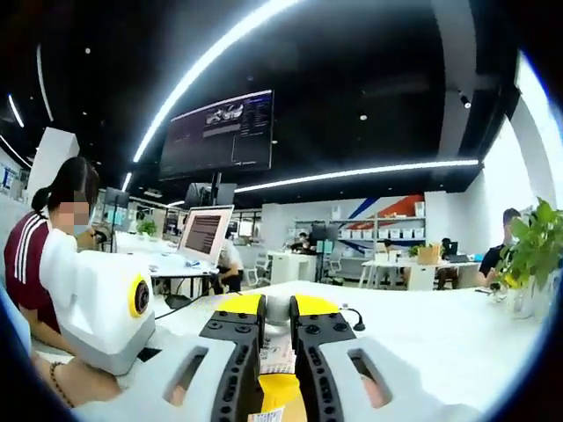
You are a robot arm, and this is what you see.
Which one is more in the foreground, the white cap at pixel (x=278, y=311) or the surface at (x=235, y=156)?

white cap at pixel (x=278, y=311)

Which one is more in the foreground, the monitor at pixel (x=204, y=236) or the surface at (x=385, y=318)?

surface at (x=385, y=318)

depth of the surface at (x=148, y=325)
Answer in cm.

8.8

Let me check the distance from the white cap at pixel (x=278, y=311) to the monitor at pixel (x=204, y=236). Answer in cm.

66.8

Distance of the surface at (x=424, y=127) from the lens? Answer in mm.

2131

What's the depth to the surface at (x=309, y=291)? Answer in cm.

88.8

